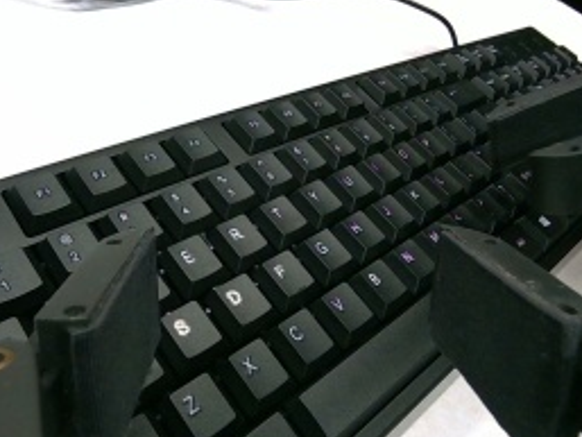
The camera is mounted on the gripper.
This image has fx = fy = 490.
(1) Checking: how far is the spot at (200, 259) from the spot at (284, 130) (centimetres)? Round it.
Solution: 8
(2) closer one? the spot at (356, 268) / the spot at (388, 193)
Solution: spot at (356, 268)
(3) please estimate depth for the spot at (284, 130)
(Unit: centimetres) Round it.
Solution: 20
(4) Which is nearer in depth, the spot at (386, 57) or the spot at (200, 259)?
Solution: spot at (200, 259)
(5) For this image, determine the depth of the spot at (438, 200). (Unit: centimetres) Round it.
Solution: 20
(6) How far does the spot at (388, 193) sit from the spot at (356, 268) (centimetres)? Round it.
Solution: 4
